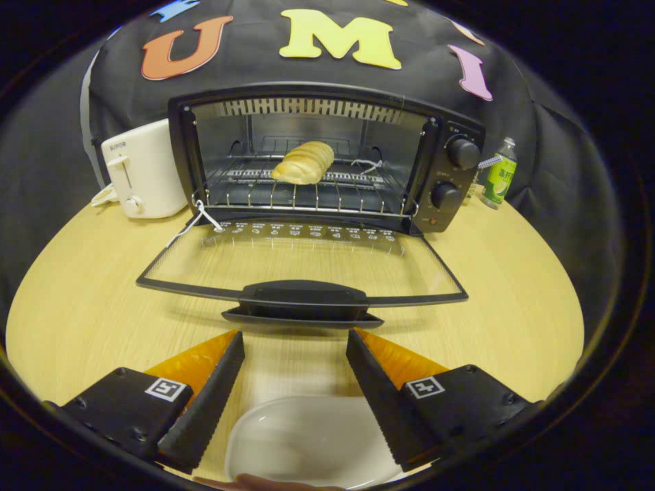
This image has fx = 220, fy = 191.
* **more distant: pixel (136, 198) or the door handle at (302, 295):** pixel (136, 198)
* **the bread roll at (302, 162) range from camera:** 20.0 cm
* **pixel (286, 236) observed depth:** 24.8 cm
* **depth reading for pixel (369, 181):** 29.3 cm
* **more distant of pixel (277, 94) / pixel (297, 246):** pixel (297, 246)
